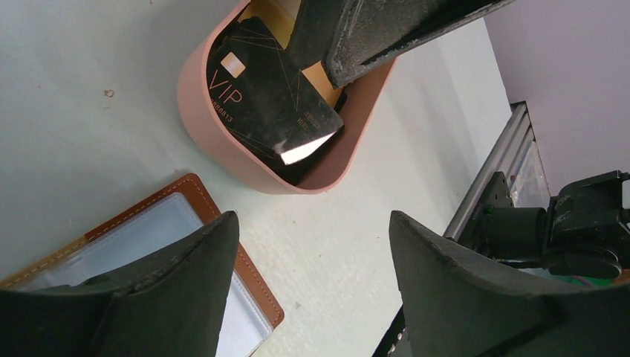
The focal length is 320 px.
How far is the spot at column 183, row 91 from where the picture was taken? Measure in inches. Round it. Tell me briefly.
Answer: 6 in or so.
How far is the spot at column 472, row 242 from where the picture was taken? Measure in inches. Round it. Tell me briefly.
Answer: 14 in or so.
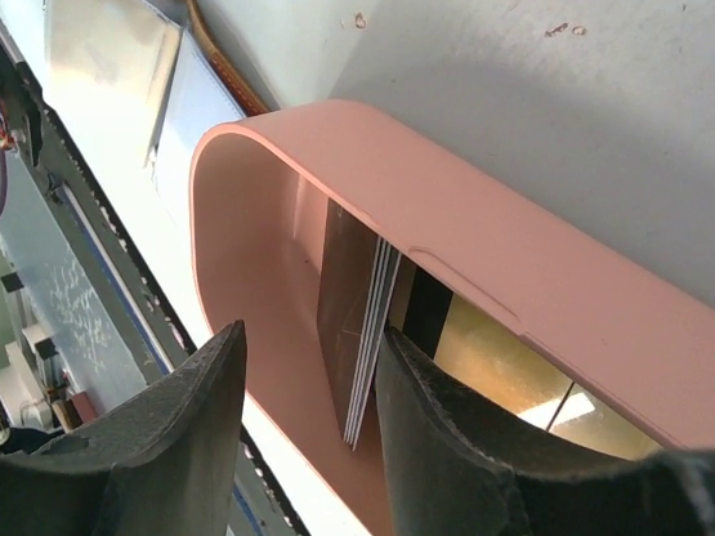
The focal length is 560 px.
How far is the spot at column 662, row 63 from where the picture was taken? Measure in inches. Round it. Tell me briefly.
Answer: 4 in or so.
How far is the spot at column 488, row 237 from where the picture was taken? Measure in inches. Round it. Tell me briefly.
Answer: 4 in or so.
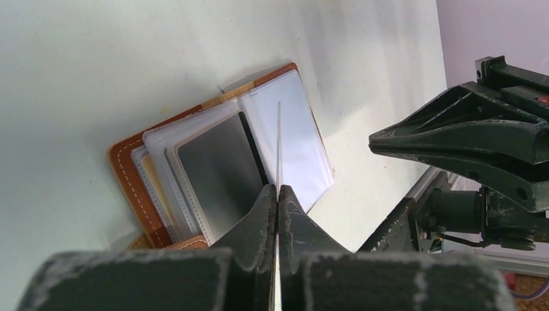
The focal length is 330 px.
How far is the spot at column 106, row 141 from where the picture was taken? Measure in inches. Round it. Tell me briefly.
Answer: 6 in or so.
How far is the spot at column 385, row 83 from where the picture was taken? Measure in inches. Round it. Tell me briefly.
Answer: 16 in or so.
